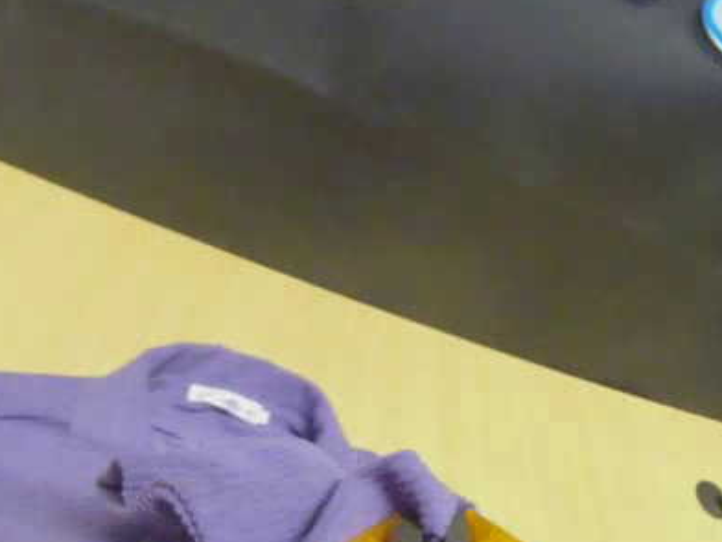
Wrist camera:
In camera coordinates, pixel (207,188) has a depth of 20.6 in.
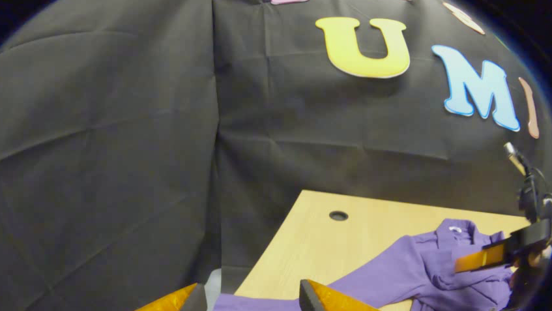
In camera coordinates, pixel (296,305) has a depth of 10.9 in.
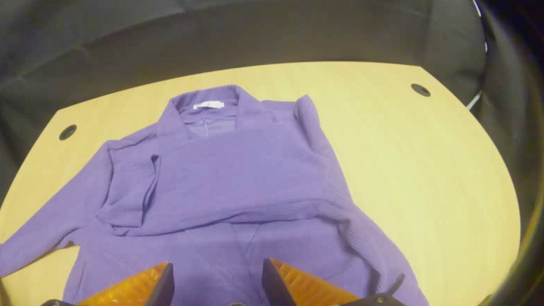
In camera coordinates, the purple knit cardigan at (217,186) has a depth of 9.7 in.
